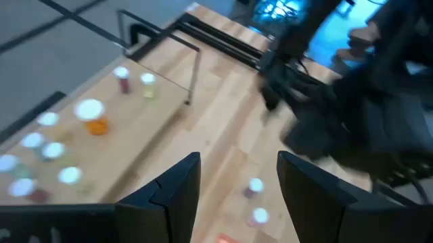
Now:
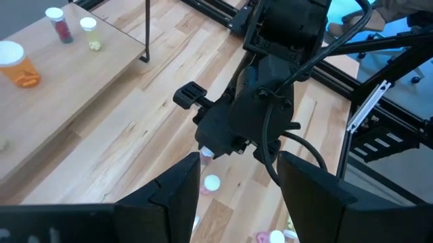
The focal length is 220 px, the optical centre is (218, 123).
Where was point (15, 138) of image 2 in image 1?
[94, 179]
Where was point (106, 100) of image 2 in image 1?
[158, 141]
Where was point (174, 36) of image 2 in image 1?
[210, 80]
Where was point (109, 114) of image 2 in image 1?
[162, 153]
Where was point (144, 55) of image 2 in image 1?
[187, 99]
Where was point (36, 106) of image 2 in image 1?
[108, 150]
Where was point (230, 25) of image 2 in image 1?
[258, 67]
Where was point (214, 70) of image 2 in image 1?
[247, 109]
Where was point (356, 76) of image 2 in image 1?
hidden
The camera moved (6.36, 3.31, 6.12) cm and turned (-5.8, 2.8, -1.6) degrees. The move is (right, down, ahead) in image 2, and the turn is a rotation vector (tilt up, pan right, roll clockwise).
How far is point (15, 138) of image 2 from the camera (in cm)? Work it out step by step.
Match in image 1: (94, 179)
Lens distortion: small
Corrected for the turn = (94, 179) rotated by (5.8, -2.8, 1.6) degrees = (81, 153)
Parallax in x = 81 - 15 = 66 px
Pixels from centre = 81 - 218 = -137 px
Depth = (focal length * move right - pixels from centre * move ahead) / parallax = (220 * 6.36 - (-137) * 6.12) / 66 = (1399.2 - (-838.44)) / 66 = 2237.64 / 66 = 33.9 cm
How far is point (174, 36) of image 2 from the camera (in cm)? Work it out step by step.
Match in image 1: (210, 80)
Lens distortion: small
Corrected for the turn = (210, 80) rotated by (5.8, -2.8, 1.6) degrees = (200, 56)
Parallax in x = 200 - 174 = 26 px
Pixels from centre = 200 - 218 = -18 px
Depth = (focal length * move right - pixels from centre * move ahead) / parallax = (220 * 6.36 - (-18) * 6.12) / 26 = (1399.2 - (-110.16)) / 26 = 1509.36 / 26 = 58.1 cm
